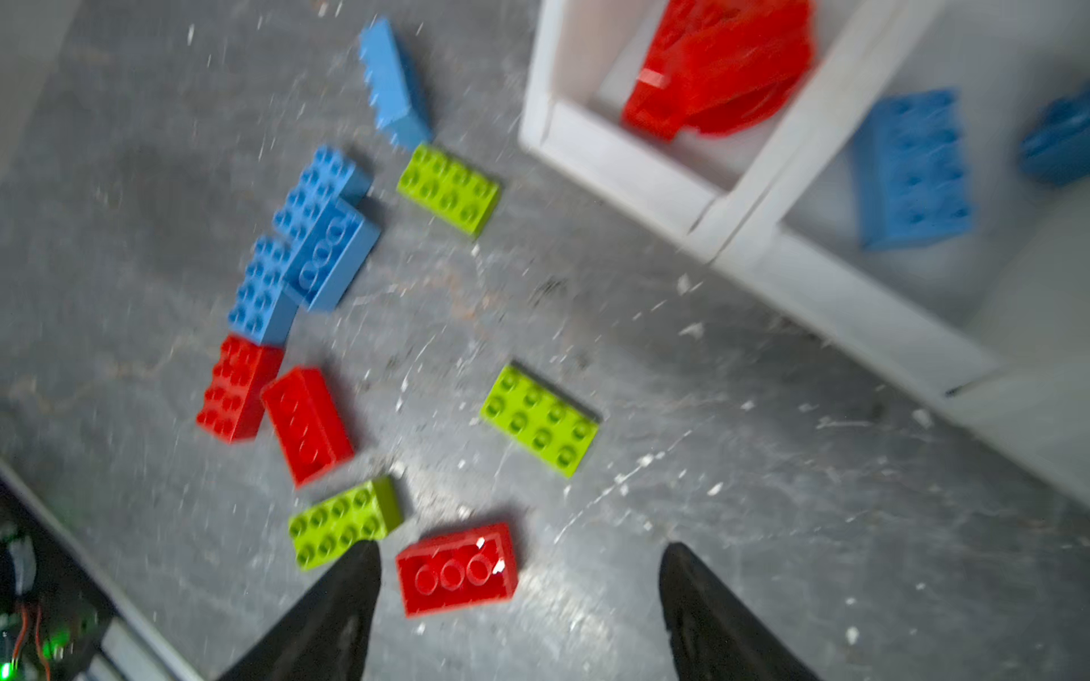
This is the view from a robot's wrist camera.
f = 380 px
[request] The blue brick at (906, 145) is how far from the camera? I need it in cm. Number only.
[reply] 17.4
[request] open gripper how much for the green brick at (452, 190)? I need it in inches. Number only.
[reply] 1.3
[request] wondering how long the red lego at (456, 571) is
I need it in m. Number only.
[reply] 0.068
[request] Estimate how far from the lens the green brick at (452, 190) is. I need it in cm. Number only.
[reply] 24.1
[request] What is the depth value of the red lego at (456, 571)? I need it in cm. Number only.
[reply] 21.4
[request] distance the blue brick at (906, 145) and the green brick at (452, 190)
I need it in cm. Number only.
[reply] 23.0
